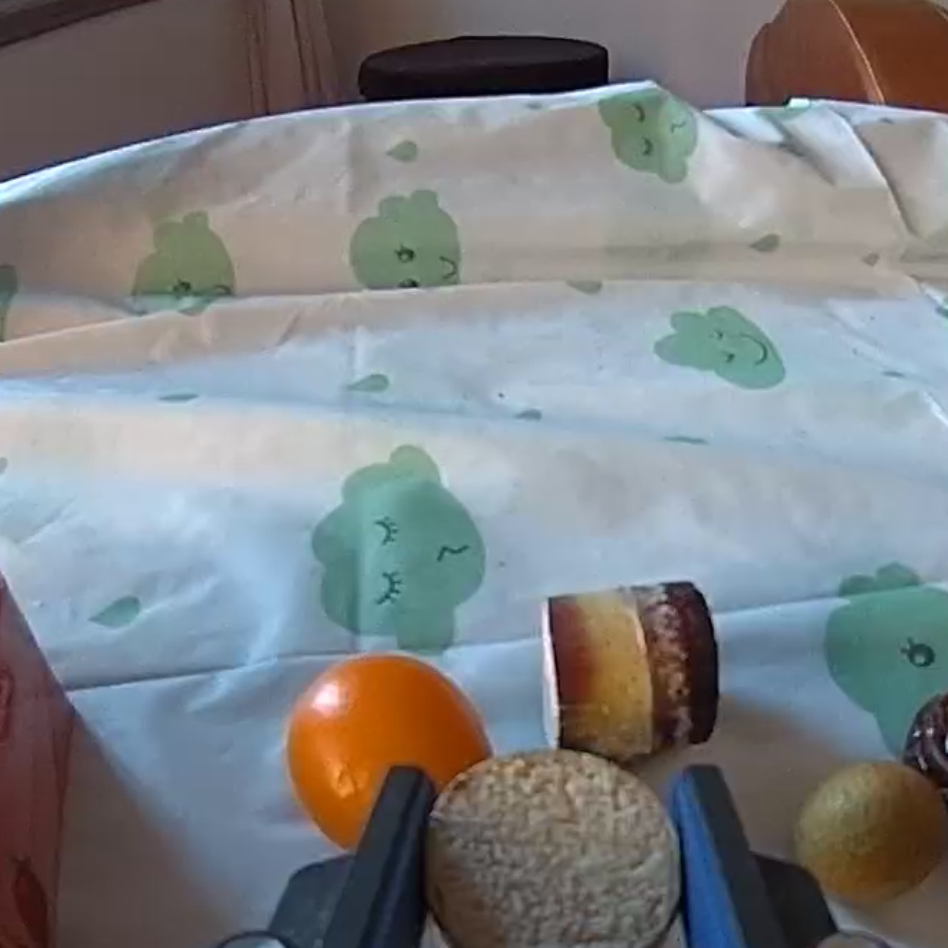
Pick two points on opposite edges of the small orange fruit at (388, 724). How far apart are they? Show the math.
True size ≈ 3.3 cm
Opposite edges: (294, 788), (452, 682)
Size in the image = √((452 − 294)² + (788 − 682)²) = 190 px
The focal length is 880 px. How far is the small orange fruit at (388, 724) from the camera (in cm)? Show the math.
Depth = focal length × true size / size in the image = 880 × 3.3 / 190 = 15.3 cm
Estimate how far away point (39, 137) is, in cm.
125.8
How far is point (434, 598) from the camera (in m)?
0.20
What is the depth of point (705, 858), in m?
0.10
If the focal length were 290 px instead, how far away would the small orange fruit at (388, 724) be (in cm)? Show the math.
Depth = focal length × true size / size in the image = 290 × 3.3 / 190 = 5.0 cm
